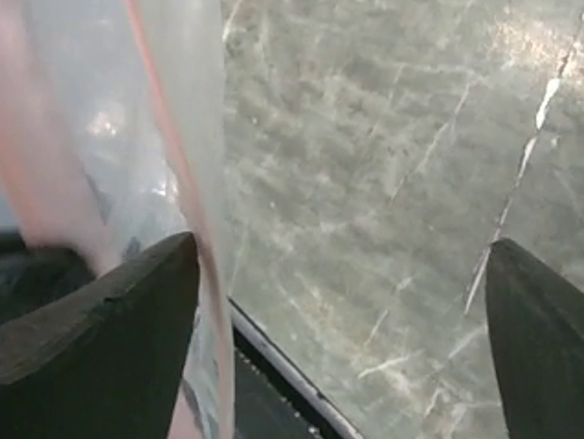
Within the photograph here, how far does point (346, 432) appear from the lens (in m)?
0.383

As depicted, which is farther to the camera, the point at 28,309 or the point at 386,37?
the point at 386,37

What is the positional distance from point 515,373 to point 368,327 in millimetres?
230

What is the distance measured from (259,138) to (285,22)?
66 mm

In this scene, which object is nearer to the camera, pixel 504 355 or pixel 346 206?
pixel 504 355

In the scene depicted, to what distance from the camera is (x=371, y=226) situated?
1.076 ft

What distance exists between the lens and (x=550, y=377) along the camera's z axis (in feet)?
0.315

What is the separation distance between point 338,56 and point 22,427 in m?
0.258

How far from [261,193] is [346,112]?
3.33 inches

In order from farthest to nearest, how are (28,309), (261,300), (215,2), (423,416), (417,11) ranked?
(261,300)
(215,2)
(423,416)
(417,11)
(28,309)

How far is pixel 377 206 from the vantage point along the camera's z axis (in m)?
0.322

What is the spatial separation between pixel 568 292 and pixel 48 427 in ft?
0.236

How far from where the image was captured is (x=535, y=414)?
0.348ft

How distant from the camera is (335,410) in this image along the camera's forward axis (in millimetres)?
386

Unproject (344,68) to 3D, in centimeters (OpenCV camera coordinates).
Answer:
(2.3, -6.7, 31.6)

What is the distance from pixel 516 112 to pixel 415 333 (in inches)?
4.59

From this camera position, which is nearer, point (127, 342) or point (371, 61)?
point (127, 342)

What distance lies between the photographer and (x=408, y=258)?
0.316 metres

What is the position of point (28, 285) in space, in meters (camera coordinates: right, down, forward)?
(-0.053, 0.013, 0.154)

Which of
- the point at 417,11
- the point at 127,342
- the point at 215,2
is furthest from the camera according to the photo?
the point at 215,2

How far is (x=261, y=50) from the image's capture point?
35.8 cm

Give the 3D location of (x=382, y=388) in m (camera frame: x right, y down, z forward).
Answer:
(0.044, 0.081, 0.351)

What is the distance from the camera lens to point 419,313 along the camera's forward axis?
0.318 metres
